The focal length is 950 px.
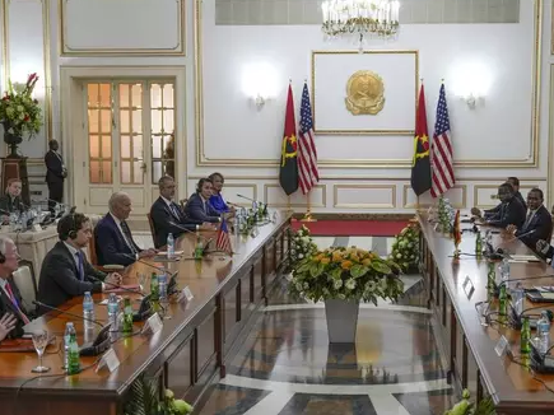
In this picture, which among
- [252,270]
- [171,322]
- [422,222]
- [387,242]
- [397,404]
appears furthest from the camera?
[387,242]

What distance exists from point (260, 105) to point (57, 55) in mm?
3192

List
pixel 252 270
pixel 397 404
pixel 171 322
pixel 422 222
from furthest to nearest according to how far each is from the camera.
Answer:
1. pixel 422 222
2. pixel 252 270
3. pixel 397 404
4. pixel 171 322

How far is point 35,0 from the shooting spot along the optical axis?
14.7 metres

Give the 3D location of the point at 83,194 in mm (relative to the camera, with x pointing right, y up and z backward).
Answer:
(-3067, 211, -15249)

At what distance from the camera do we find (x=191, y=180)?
48.7ft

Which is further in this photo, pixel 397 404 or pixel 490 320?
pixel 397 404

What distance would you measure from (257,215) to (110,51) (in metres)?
5.85

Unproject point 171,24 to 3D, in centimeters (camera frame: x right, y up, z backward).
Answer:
(-161, 278, -1462)

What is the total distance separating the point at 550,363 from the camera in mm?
4080

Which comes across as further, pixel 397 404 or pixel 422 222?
pixel 422 222

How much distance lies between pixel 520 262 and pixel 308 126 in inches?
298

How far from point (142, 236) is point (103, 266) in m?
6.72

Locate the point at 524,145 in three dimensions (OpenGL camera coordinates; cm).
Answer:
(372, 93, -1426)

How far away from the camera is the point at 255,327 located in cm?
818

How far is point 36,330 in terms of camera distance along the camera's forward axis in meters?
4.88

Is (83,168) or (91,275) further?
(83,168)

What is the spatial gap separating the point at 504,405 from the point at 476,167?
433 inches

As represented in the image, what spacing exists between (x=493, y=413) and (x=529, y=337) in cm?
57

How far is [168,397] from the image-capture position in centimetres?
430

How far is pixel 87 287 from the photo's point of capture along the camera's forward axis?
19.1ft

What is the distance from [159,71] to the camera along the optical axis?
14.7m

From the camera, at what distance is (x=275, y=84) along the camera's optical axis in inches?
575
